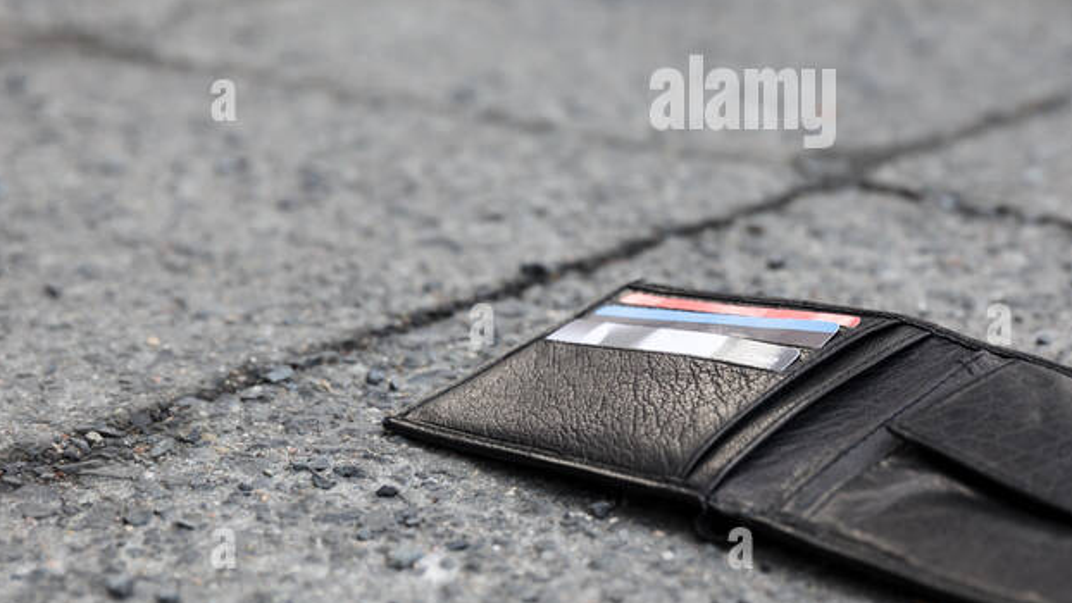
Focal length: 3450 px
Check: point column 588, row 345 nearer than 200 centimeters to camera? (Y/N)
Y.
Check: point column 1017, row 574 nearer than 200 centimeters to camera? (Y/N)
Y.
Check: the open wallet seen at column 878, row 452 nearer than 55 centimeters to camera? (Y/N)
N.
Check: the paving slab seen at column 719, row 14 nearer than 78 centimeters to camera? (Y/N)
N.
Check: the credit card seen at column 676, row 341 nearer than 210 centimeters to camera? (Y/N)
Y.
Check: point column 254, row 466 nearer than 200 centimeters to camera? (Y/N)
Y.
